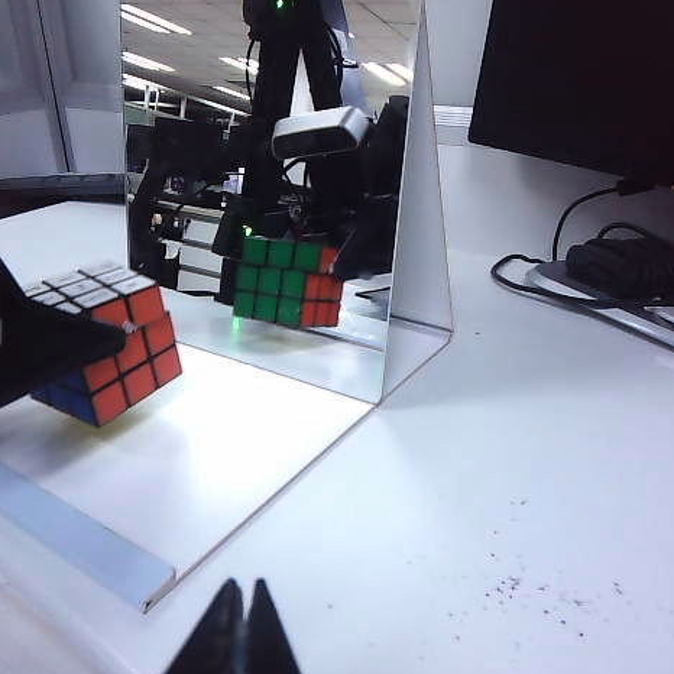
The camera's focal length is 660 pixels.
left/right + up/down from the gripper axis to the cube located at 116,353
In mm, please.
80 to the left, 81 down
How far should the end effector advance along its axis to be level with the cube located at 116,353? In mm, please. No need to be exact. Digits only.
181
